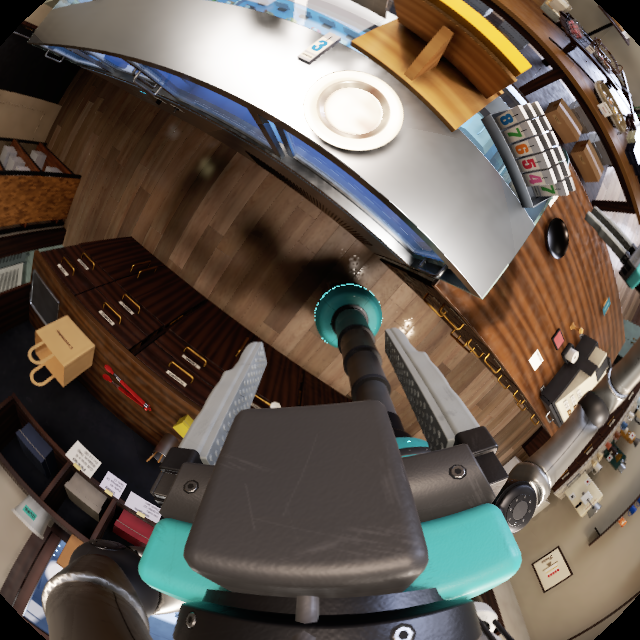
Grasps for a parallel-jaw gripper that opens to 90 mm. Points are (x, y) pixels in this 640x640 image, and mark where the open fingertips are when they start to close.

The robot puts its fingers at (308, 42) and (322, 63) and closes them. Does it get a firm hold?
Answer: Yes

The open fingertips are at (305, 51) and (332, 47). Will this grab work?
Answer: No

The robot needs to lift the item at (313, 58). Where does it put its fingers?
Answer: [[308, 44], [329, 54]]

